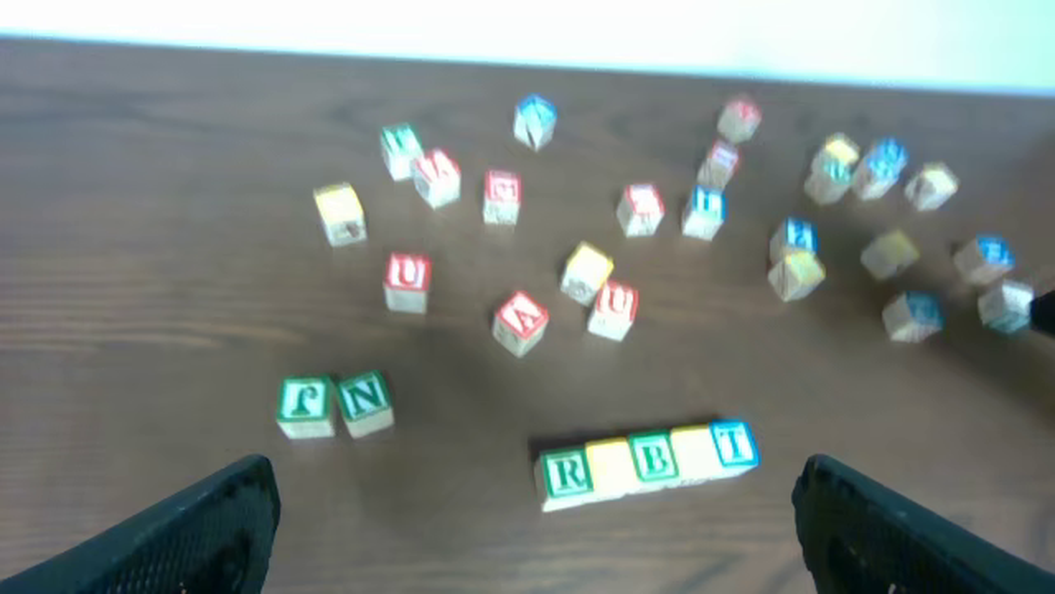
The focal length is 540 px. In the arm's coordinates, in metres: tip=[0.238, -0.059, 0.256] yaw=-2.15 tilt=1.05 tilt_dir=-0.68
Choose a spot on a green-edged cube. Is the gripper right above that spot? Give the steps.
Green-edged cube: pixel (562, 476)
Going straight down, the gripper lands: below the picture
Gap right in the picture ≈ 0.065 m
Gap up in the picture ≈ 0.069 m
Picture right, in the arm's axes = (cos(yaw), sin(yaw)) = (cos(-2.15), sin(-2.15)) = (-0.547, -0.837)
Picture up, in the arm's axes = (-sin(yaw), cos(yaw)) = (0.837, -0.547)
Move = gap right × picture right + gap up × picture up = 0.065 × (-0.547, -0.837) + 0.069 × (0.837, -0.547) = (0.022, -0.092) m
Goal = tip + move = (0.238, -0.059) + (0.022, -0.092) = (0.260, -0.151) m
Length of the move = √(0.022² + (-0.092)²) = 0.095 m
Lined up (within 0.02 m)? 0.095 ≥ 0.02, so no
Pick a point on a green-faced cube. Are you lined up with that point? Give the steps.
Green-faced cube: pixel (305, 421)
Going straight down, the gripper lands: below the picture
Gap right in the picture ≈ -0.098 m
Gap up in the picture ≈ 0.093 m
Picture right, in the arm's axes = (cos(yaw), sin(yaw)) = (cos(-2.15), sin(-2.15)) = (-0.547, -0.837)
Picture up, in the arm's axes = (-sin(yaw), cos(yaw)) = (0.837, -0.547)
Move = gap right × picture right + gap up × picture up = -0.098 × (-0.547, -0.837) + 0.093 × (0.837, -0.547) = (0.131, 0.031) m
Goal = tip + move = (0.238, -0.059) + (0.131, 0.031) = (0.369, -0.028) m
Length of the move = √(0.131² + 0.031²) = 0.135 m
Lined up (within 0.02 m)? 0.135 ≥ 0.02, so no
